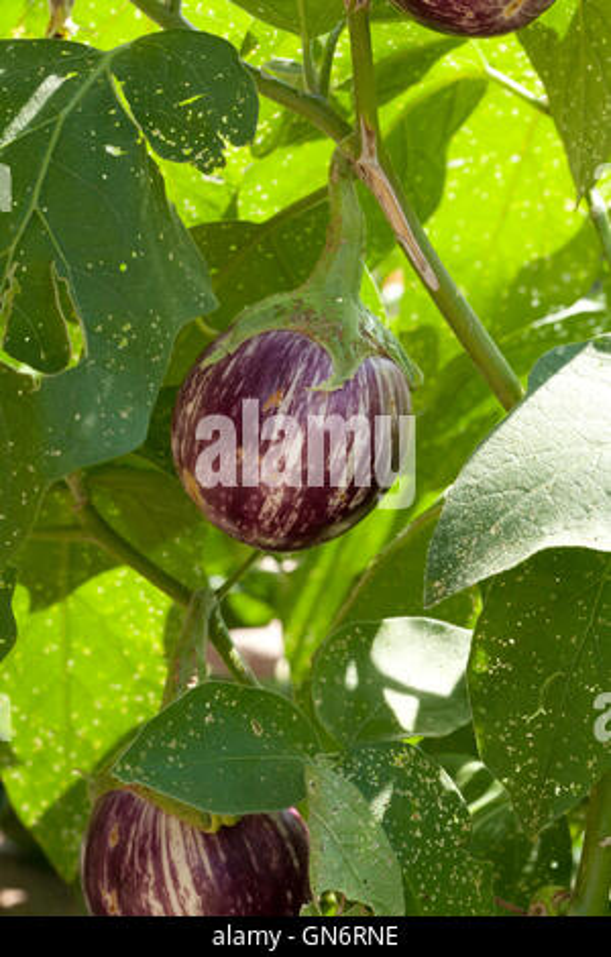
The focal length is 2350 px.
Measured across, the plant stem located at 123,544 comes to 0.7 centimetres.
Measured across, the thick green stalk located at 341,237 comes to 1.2 centimetres.
The straight-line distance between the green leaf located at 223,750 and the plant stem located at 123,544 is 15.7 centimetres.
In reality, the green leaf located at 223,750 is 4.0 centimetres wide.
The width of the purple striped eggplant located at 288,440 is 7.1 centimetres.
Of the green leaf located at 223,750 and the plant stem located at 123,544, the one sitting further away is the plant stem.
